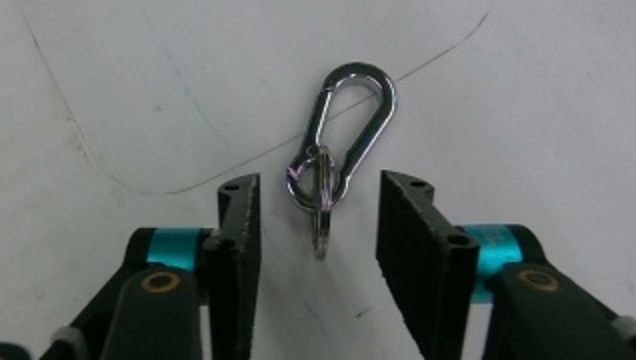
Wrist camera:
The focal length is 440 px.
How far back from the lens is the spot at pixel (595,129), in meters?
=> 0.138 m
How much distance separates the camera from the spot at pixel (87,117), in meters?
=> 0.132 m
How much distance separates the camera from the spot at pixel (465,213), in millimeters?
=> 131 mm
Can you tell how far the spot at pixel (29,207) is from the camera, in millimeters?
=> 124 mm
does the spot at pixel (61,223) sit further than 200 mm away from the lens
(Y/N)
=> N
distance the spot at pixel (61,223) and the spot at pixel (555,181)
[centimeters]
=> 14.8 cm
